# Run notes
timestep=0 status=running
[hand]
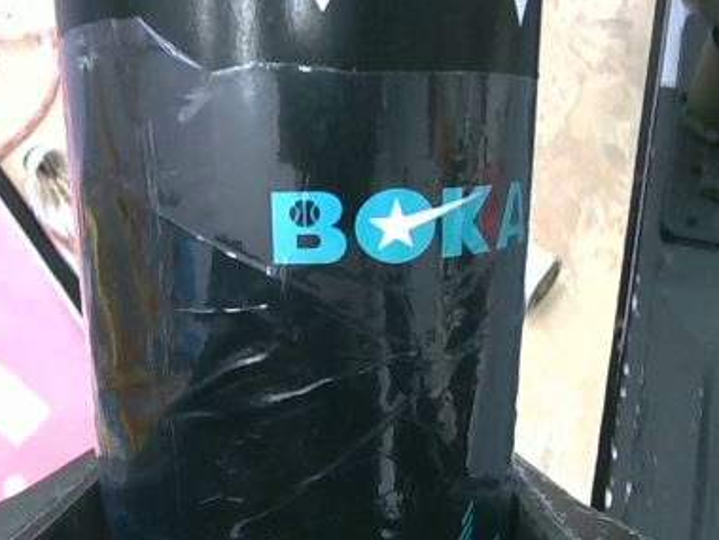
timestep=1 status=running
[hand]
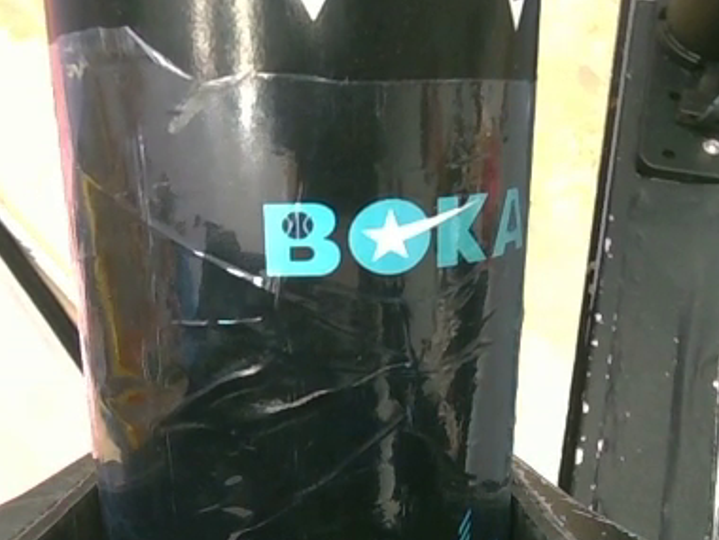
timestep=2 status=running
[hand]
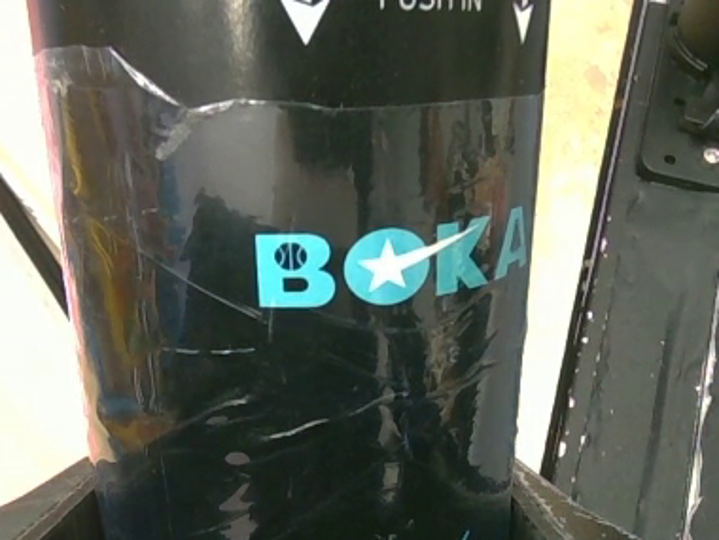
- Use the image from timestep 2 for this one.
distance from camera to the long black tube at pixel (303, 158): 3.0 inches
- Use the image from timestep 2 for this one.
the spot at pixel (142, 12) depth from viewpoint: 2.9 inches
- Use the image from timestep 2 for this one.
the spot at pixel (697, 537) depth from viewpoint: 12.6 inches
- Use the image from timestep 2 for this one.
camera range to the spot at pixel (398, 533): 3.4 inches
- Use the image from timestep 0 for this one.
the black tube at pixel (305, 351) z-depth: 3.1 inches
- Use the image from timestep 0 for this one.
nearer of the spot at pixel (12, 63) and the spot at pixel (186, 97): The spot at pixel (186, 97)
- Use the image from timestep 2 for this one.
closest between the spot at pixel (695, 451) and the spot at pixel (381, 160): The spot at pixel (381, 160)
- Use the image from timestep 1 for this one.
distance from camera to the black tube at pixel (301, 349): 3.2 inches
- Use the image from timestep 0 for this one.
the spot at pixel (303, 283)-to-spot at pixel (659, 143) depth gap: 15.4 inches
